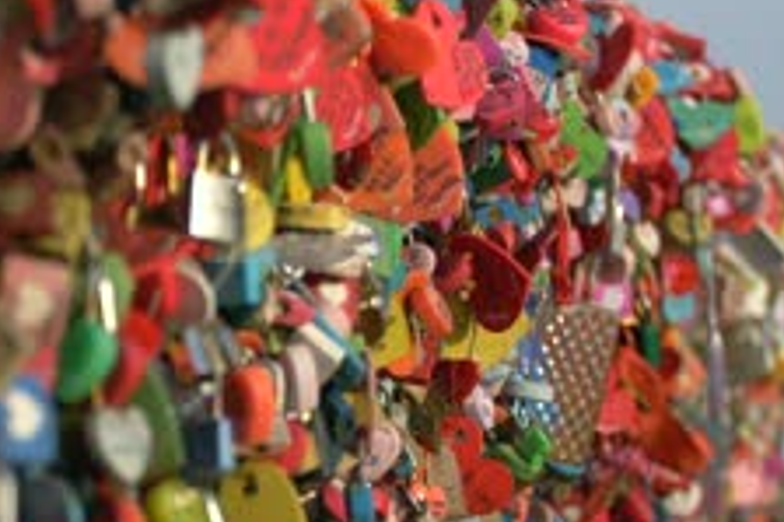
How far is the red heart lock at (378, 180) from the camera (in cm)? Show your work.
Edges: (387, 128), (387, 219)
Actual span ≈ 10.6 cm
Span in pixels = 219 − 128 = 91 px
Focal length ≈ 2630 px
Distance from the camera = focal length × actual span / span in pixels = 2630 × 10.6 / 91 = 306.4 cm
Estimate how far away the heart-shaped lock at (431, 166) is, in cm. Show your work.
Edges: (443, 122), (434, 221)
Actual span ≈ 12.3 cm
Span in pixels = √((443 − 434)² + (221 − 122)²) = 99 px
Distance from the camera = focal length × actual span / span in pixels = 2630 × 12.3 / 99 = 326.8 cm
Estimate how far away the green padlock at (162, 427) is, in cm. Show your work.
Edges: (152, 362), (174, 474)
Actual span ≈ 9.6 cm
Span in pixels = √((174 − 152)² + (474 − 362)²) = 114 px
Distance from the camera = focal length × actual span / span in pixels = 2630 × 9.6 / 114 = 221.5 cm
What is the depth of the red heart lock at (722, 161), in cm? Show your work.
Edges: (729, 129), (729, 186)
Actual span ≈ 12.9 cm
Span in pixels = 186 − 129 = 57 px
Distance from the camera = focal length × actual span / span in pixels = 2630 × 12.9 / 57 = 595.2 cm
